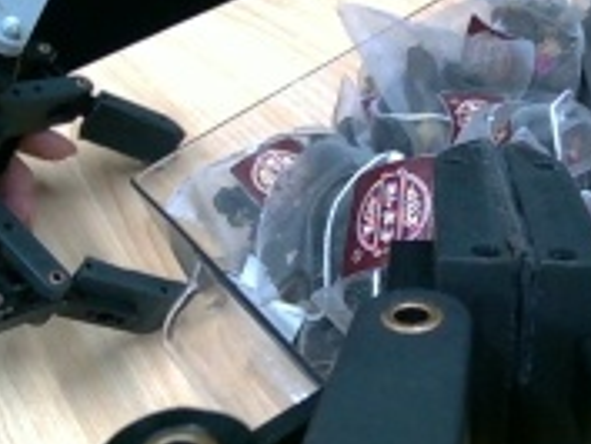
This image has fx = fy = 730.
[request] The surface at column 81, row 131 — depth in mm?
[reply] About 330 millimetres
[request] The surface at column 202, row 322 — depth in mm?
[reply] About 285 millimetres
[request] The surface at column 272, row 408 — depth in mm?
[reply] About 253 millimetres
[request] The surface at column 489, row 365 — depth in mm?
[reply] About 83 millimetres
[request] The surface at column 282, row 65 — depth in mm?
[reply] About 385 millimetres
[request] The surface at column 555, row 235 — depth in mm?
[reply] About 84 millimetres
[request] dist the surface at column 272, row 408 to the surface at column 569, row 31 in mm?
[reply] About 156 millimetres
